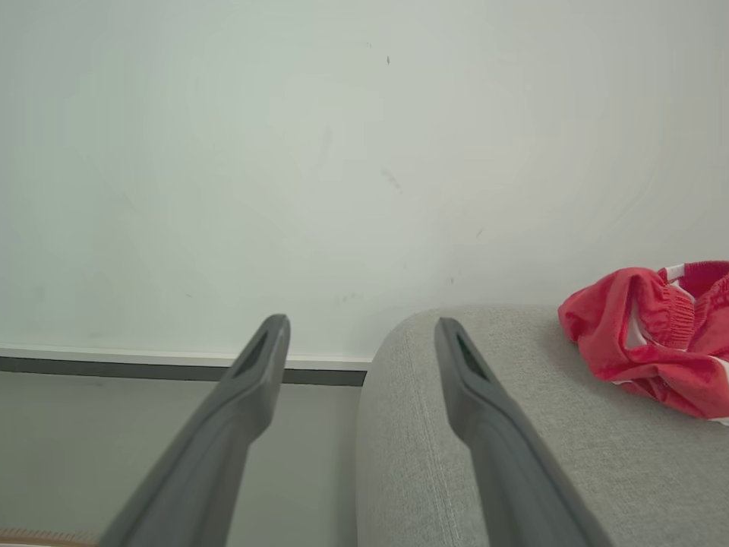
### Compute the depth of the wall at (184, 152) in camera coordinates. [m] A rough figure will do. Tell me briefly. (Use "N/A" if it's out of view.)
Roughly 0.58m.

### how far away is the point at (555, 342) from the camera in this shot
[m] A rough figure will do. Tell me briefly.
It's 0.34m away.

